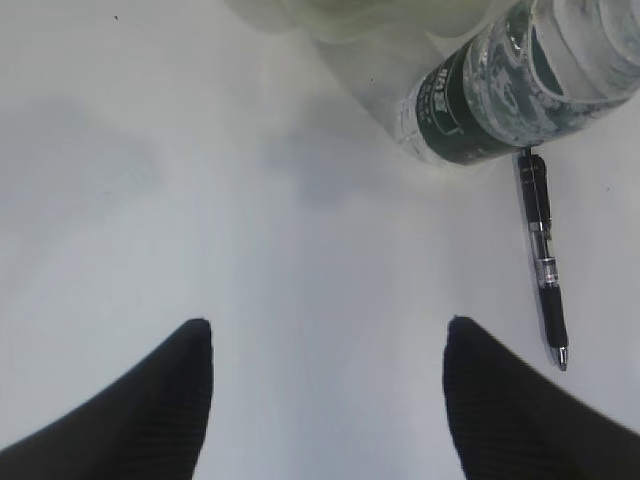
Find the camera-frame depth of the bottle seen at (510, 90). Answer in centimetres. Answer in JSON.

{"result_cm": 18.7}

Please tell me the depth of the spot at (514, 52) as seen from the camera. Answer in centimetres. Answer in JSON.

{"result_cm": 17.9}

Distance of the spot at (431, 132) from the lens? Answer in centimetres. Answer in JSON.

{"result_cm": 25.2}

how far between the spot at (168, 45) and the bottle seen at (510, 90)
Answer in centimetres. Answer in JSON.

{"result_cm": 18.6}

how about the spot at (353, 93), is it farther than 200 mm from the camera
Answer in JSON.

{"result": true}

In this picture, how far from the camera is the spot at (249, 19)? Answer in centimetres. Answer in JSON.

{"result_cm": 28.6}

